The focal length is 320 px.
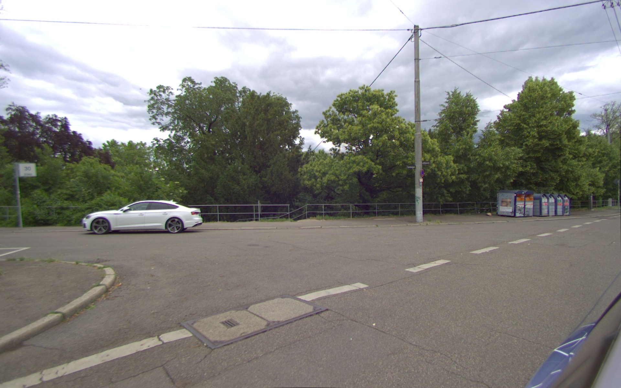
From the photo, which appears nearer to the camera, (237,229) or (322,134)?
(237,229)

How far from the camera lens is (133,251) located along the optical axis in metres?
8.88

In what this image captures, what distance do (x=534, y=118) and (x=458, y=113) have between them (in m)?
8.07

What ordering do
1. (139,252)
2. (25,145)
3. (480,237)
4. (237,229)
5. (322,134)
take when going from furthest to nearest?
(25,145), (322,134), (237,229), (480,237), (139,252)

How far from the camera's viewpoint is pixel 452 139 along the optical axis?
82.8 ft

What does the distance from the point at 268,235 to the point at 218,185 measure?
37.1 ft

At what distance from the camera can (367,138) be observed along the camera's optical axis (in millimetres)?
24977

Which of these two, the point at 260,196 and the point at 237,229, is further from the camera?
the point at 260,196

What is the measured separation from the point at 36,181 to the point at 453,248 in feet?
67.7

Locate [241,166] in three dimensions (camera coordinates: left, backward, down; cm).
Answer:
(440, -2183, -154)

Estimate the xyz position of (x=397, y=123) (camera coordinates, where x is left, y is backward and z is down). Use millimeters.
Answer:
(-5730, -20187, -4027)

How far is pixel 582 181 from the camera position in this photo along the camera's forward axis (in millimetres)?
30162

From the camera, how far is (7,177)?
16.6 m

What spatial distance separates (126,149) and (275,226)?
189 feet

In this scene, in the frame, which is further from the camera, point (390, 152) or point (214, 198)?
point (214, 198)

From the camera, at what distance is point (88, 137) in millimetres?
34050

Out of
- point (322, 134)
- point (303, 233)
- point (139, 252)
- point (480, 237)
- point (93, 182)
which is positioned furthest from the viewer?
point (322, 134)

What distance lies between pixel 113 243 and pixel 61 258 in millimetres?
2381

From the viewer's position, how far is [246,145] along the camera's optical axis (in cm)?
2393

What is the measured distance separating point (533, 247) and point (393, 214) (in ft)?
42.1

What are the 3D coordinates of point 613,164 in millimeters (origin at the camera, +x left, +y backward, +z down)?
(-34760, -36372, -2840)

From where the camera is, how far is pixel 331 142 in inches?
1004

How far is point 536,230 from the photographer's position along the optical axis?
1355 centimetres
